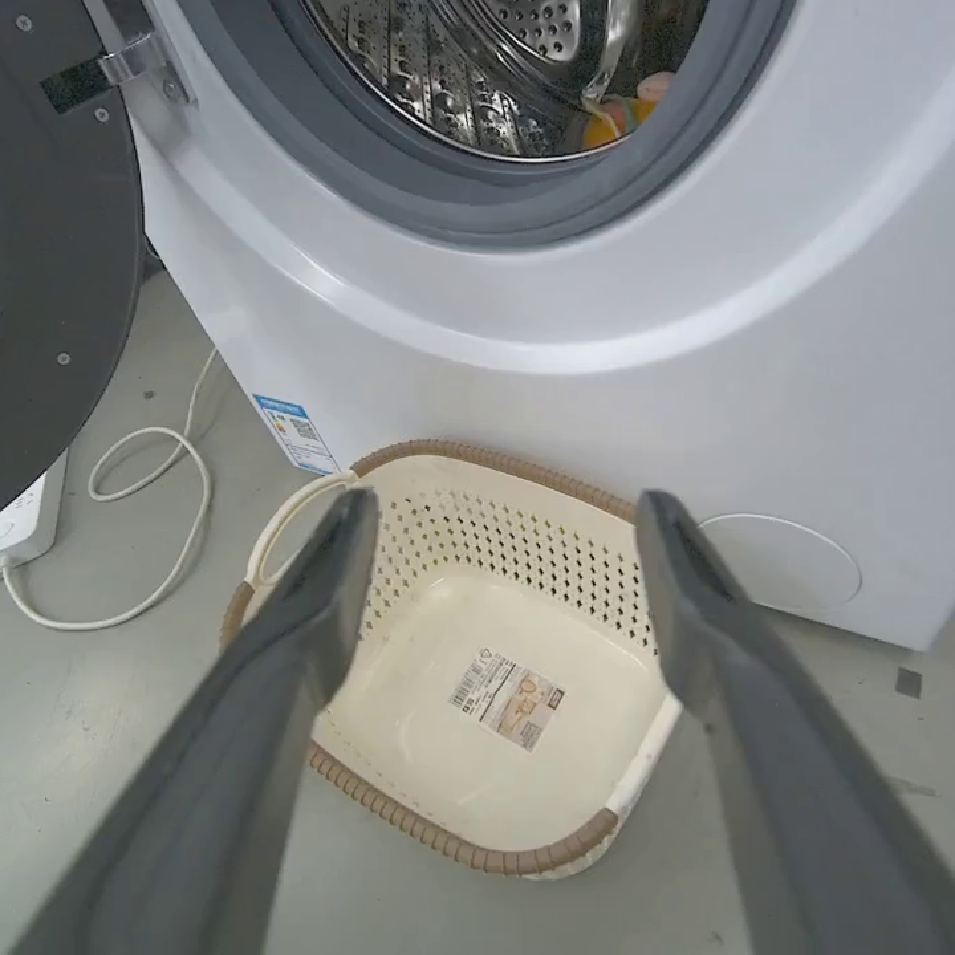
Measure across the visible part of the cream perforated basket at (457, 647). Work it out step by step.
True span: about 25.2 cm
Edges: (375, 812), (547, 469)
Apparent span = sqrt((547 - 375)^2 + (812 - 469)^2) = 384 px
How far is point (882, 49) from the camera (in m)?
0.232
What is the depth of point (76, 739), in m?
0.591
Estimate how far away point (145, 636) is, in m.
0.654
